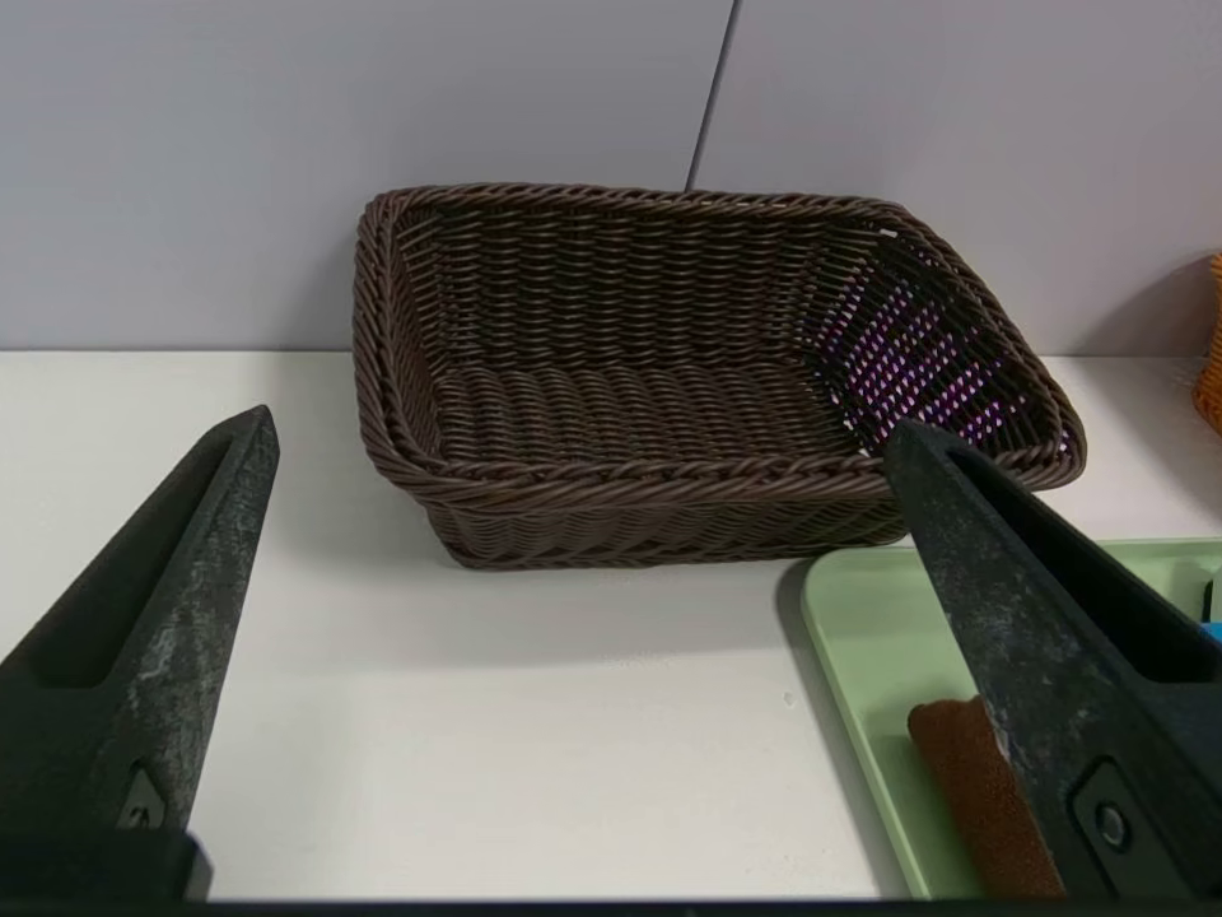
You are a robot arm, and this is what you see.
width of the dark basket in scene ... 19.2 centimetres.
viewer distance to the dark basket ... 47.9 centimetres.
